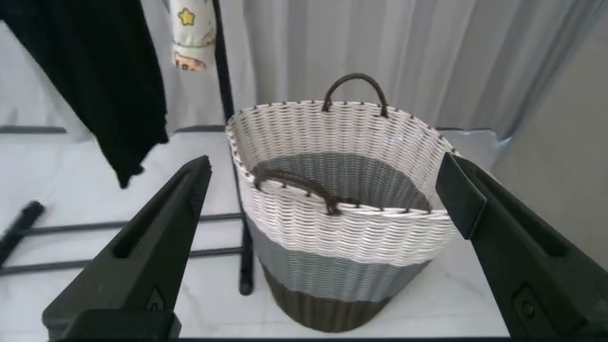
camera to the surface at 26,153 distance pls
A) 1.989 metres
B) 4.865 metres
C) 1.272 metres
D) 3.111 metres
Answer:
C)
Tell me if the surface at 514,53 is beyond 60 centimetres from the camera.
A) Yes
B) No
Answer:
A)
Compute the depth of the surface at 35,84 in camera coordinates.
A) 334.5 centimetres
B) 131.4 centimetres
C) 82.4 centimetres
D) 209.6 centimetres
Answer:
B)
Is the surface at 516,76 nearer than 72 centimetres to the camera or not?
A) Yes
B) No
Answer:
B)
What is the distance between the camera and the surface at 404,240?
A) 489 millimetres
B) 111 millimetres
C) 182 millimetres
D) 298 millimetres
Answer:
A)
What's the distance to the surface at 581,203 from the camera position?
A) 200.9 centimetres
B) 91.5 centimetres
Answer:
B)
